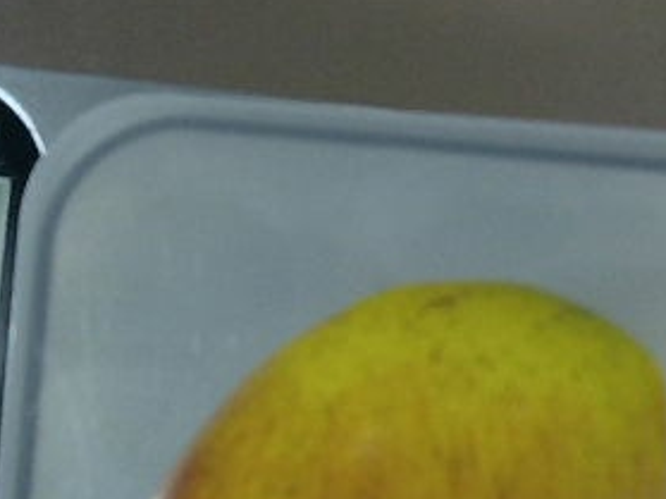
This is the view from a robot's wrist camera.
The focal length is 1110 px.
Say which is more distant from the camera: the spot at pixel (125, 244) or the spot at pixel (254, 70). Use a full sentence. Ranking the spot at pixel (125, 244) and the spot at pixel (254, 70) by depth, the farther comes out as the spot at pixel (254, 70).
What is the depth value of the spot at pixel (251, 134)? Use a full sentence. The distance between the lens and the spot at pixel (251, 134) is 6 inches.
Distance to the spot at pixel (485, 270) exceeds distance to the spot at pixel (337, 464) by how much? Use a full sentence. The depth of the spot at pixel (485, 270) minus the depth of the spot at pixel (337, 464) comes out to 2 inches.
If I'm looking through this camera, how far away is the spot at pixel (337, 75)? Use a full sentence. The image puts the spot at pixel (337, 75) at a depth of 8 inches.
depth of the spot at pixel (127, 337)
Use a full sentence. The spot at pixel (127, 337) has a depth from the camera of 6 inches.
